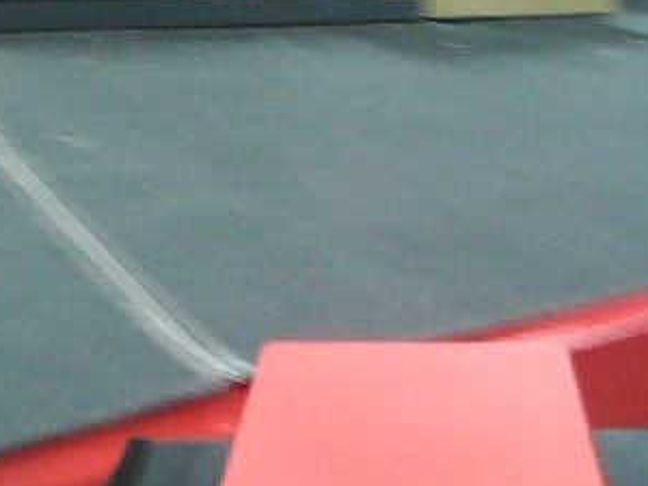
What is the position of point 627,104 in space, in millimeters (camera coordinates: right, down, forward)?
(385, -176, 1326)

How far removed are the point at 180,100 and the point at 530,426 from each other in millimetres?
1116

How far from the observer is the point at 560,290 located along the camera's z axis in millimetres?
751

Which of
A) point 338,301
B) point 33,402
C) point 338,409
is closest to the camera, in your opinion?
point 338,409

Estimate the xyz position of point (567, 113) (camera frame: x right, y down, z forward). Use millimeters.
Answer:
(291, -156, 1258)

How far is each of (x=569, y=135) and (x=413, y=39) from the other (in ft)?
1.768

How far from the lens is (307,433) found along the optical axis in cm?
10.1

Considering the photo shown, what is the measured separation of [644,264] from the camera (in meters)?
0.785

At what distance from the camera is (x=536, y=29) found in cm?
183.9

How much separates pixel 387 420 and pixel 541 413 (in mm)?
15

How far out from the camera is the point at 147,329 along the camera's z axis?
0.661 m

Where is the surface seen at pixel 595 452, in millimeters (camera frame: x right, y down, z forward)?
(26, 20, 101)

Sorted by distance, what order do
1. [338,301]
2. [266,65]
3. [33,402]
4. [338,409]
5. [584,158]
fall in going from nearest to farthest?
[338,409]
[33,402]
[338,301]
[584,158]
[266,65]

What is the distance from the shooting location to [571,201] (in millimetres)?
948

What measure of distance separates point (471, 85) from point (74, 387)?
35.03 inches

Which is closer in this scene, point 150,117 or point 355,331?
point 355,331

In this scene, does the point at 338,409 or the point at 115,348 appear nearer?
the point at 338,409

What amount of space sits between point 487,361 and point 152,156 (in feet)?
2.901

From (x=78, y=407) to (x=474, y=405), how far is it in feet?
1.651

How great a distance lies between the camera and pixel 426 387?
0.107 meters

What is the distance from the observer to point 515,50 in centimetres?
162.4

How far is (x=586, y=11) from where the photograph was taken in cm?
197.7

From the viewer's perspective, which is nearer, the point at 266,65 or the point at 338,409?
the point at 338,409
